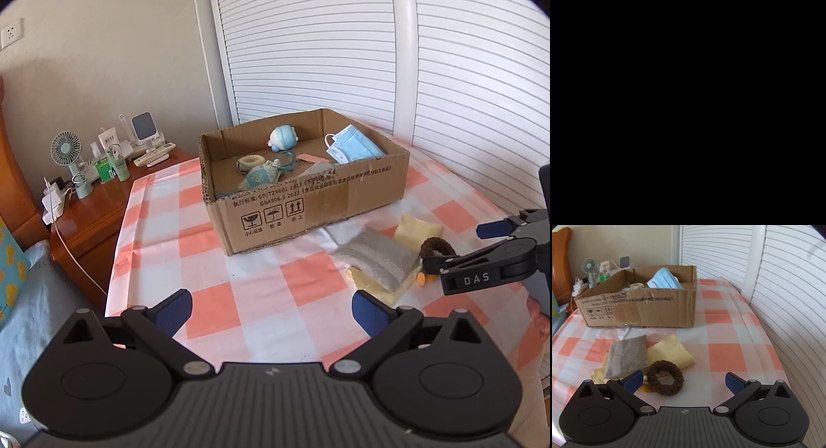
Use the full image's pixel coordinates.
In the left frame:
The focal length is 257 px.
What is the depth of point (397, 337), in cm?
6.9
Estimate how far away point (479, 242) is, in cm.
24.6
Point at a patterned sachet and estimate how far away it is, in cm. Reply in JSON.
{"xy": [259, 177], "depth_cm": 34.2}
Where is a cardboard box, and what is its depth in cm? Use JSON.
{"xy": [309, 206], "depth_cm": 27.9}
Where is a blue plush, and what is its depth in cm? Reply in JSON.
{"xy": [283, 137], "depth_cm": 43.2}
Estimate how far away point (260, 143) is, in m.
0.471
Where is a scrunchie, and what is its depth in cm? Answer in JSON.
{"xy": [437, 247], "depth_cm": 23.8}
